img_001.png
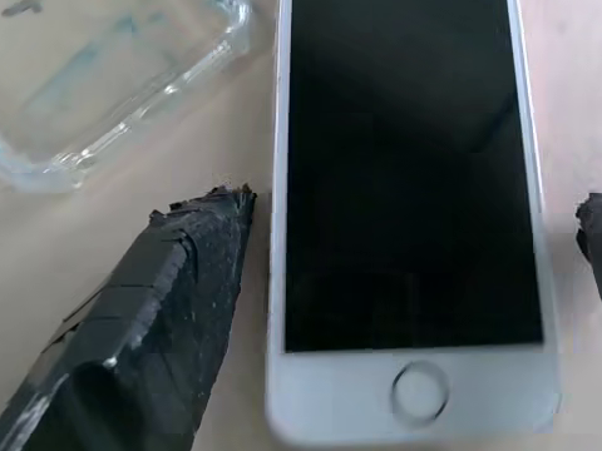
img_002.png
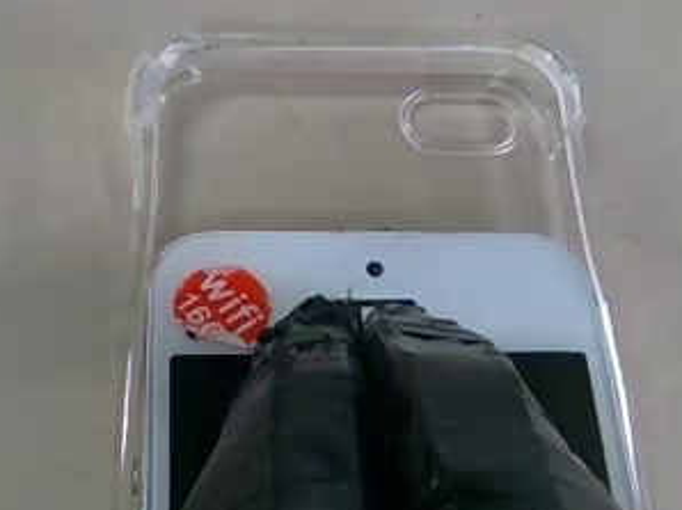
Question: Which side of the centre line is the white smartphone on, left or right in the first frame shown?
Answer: right

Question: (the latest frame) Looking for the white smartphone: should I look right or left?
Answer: right

